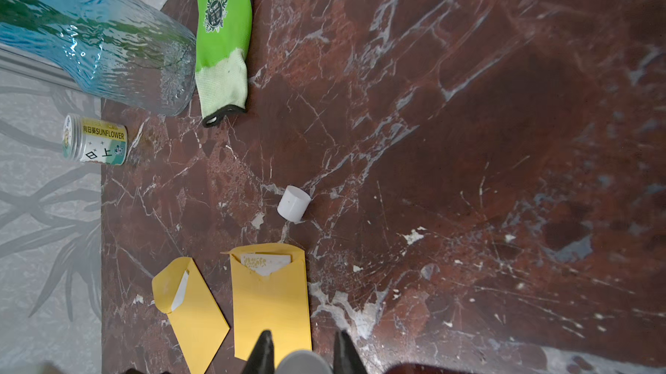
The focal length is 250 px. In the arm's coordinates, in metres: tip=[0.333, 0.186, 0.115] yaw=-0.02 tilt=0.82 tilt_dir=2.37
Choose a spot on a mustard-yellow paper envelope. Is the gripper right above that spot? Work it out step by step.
Mustard-yellow paper envelope: pixel (197, 322)
Where the gripper would land: (303, 340)
Offset right in the picture ~ -0.257 m
Offset up in the picture ~ -0.090 m (measured in the arm's xy plane; from this camera angle, the point appears above the landing spot)
Picture right, in the arm's axes = (cos(yaw), sin(yaw)) = (cos(-0.02), sin(-0.02)) = (1.000, -0.020)
Picture up, in the arm's axes = (-sin(yaw), cos(yaw)) = (0.020, 1.000)
Move = offset right * picture right + offset up * picture up = -0.257 * (1.000, -0.020) + (-0.090) * (0.020, 1.000) = (-0.259, -0.085) m
Target = tip + move = (0.333, 0.186) + (-0.259, -0.085) = (0.074, 0.101) m
Distance to move = sqrt((-0.259)**2 + (-0.085)**2) = 0.273 m
Lined up (within 0.02 m)? 0.273 >= 0.02, so no
